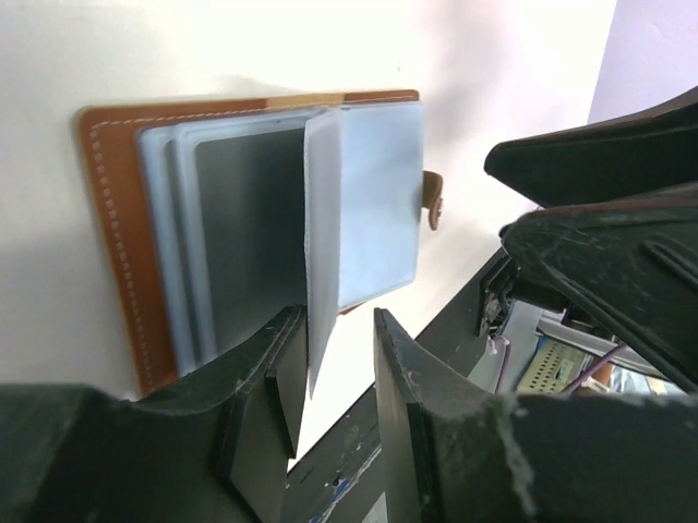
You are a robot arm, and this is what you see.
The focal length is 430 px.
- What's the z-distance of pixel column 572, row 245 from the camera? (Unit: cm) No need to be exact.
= 12
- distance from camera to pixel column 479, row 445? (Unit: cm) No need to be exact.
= 3
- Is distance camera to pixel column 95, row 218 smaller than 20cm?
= Yes.
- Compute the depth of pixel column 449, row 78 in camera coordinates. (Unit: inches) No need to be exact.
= 10
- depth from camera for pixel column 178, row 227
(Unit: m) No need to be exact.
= 0.13
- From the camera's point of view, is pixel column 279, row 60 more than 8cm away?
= Yes.
